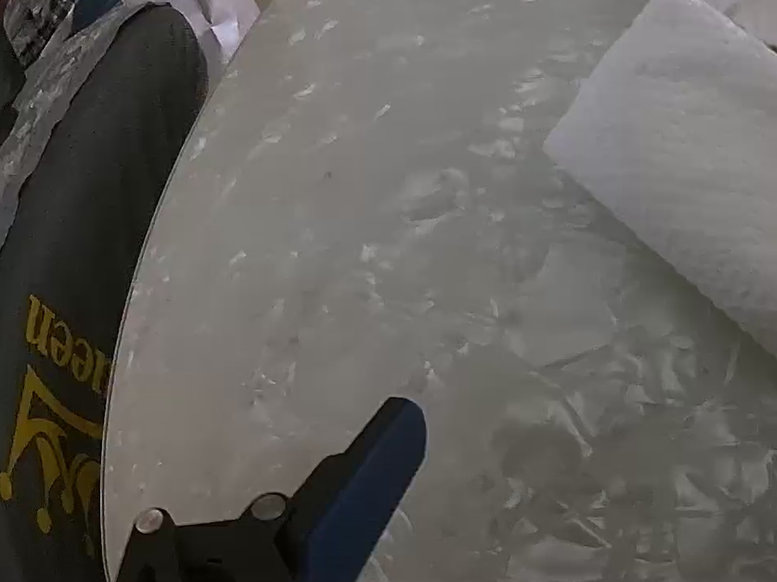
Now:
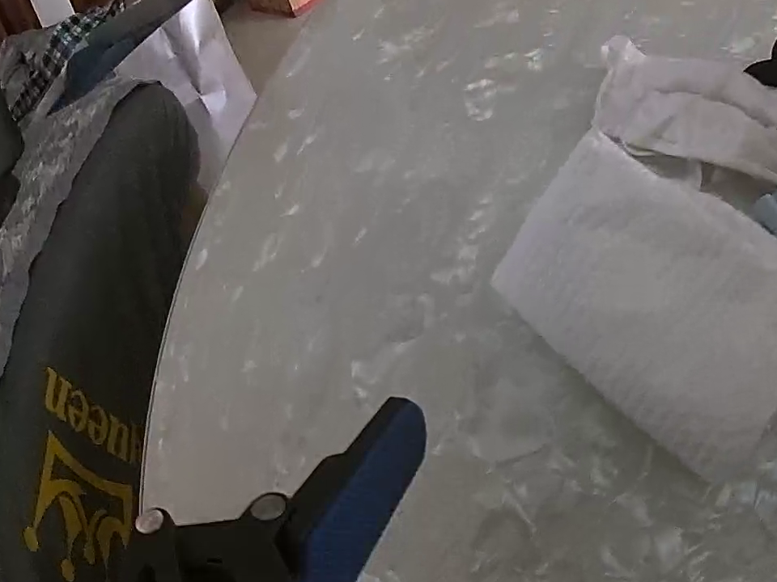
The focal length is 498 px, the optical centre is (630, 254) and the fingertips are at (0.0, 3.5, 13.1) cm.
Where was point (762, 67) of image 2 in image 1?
out of view
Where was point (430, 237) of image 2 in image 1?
[467, 109]
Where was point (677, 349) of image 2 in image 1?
[773, 222]
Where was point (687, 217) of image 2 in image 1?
out of view
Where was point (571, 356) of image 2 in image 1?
[643, 228]
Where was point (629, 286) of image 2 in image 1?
[718, 143]
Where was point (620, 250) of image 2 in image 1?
[705, 105]
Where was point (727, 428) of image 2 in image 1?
out of view
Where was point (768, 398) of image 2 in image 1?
out of view
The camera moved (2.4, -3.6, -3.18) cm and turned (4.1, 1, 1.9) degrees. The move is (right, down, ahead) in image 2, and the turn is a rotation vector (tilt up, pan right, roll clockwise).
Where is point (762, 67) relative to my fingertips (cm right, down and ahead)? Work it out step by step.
Same point in image 1: out of view, so can't triangulate
Estimated depth ~ 27.4 cm
Right of the camera ~ 7.8 cm
Down from the camera ~ -11.2 cm
Offset = (right, down, depth) - fingertips = (7.8, -11.2, 27.4) - (0.0, 3.5, 13.1) = (7.8, -14.7, 14.3) cm
Between the fingers? no
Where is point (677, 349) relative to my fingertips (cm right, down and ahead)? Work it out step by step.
Same point in image 1: (773, 222)
Lens distortion: small
Without the rotation = (773, 222) rotated by (-4.1, -1, -1.9) degrees = (763, 253)
Parallax in y = 253 - 349 = -96 px
Pixels from centre = 253 - 254 = -1 px
Depth = (focal length * move down - pixels from centre * move ahead) / parallax = (498 * (-3.6) - (-1) * (-3.18)) / (-96) = (-1792.8 - 3.18) / (-96) = -1795.98 / (-96) = 18.7 cm
Right of the camera = (x - centre x) * depth / focal length = (677 - 630) * 18.7 / 498 = 1.8 cm
Down from the camera = (y - centre y) * depth / focal length = (349 - 254) * 18.7 / 498 = 3.6 cm
Offset = (right, down, depth) - fingertips = (1.8, 3.6, 18.7) - (0.0, 3.5, 13.1) = (1.8, 0.1, 5.6) cm
Between the fingers? no
